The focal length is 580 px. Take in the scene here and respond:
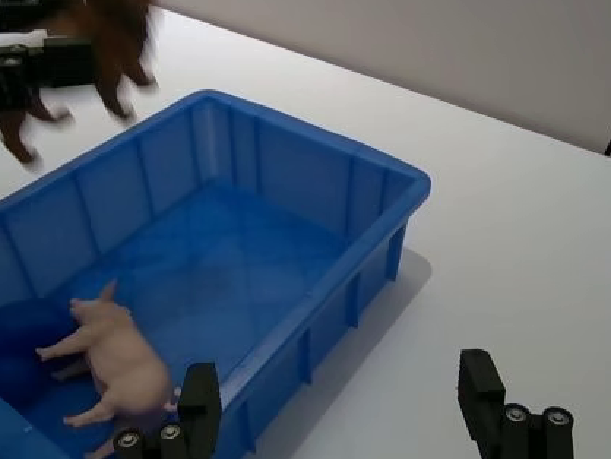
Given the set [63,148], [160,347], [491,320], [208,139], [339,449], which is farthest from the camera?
[63,148]

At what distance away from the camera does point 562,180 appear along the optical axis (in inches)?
17.89

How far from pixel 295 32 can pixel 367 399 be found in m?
0.435

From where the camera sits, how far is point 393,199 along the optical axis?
34.8cm

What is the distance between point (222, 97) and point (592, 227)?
0.280m

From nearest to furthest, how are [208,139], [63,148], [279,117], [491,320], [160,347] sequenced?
1. [160,347]
2. [491,320]
3. [279,117]
4. [208,139]
5. [63,148]

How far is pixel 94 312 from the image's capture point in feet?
0.988

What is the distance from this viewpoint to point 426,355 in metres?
0.323

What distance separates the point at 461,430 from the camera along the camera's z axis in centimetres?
28.9

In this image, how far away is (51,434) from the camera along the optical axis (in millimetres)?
282

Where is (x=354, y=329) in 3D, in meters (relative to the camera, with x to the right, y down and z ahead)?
(0.029, 0.058, 0.335)

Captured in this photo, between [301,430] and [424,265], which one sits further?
[424,265]

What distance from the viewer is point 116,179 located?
0.356m

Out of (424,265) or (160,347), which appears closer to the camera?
(160,347)

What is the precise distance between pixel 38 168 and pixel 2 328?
206mm

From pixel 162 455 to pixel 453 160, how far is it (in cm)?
38.5

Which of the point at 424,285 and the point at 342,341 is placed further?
the point at 424,285

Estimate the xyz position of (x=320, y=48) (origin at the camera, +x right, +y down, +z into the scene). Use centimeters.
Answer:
(1.6, -19.0, 60.5)

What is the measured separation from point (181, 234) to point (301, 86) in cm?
23.5

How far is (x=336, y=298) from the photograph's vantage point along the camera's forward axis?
0.297m

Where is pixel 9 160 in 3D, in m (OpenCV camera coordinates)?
(-0.234, -0.055, 0.459)

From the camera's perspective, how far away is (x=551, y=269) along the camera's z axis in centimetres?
37.8

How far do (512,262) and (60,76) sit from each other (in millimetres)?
296
